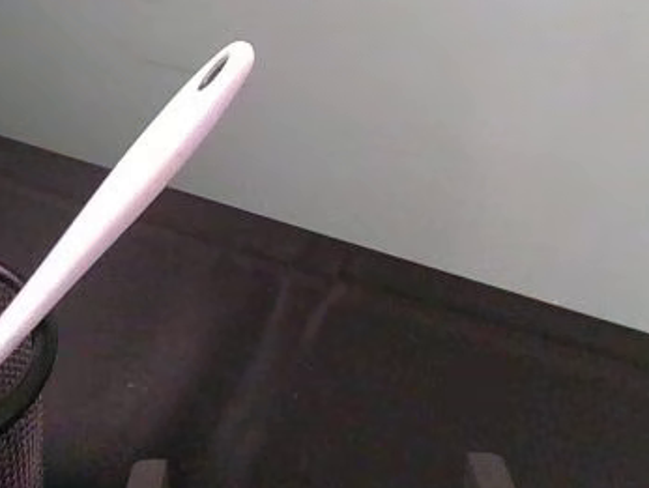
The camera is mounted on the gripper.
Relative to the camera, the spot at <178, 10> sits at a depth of 28 in.
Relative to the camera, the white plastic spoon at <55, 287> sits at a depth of 7 in.
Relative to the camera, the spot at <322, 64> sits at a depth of 28 in.
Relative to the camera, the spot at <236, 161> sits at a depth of 31 in.
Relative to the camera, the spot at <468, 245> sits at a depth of 30 in.
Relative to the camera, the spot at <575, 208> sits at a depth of 28 in.
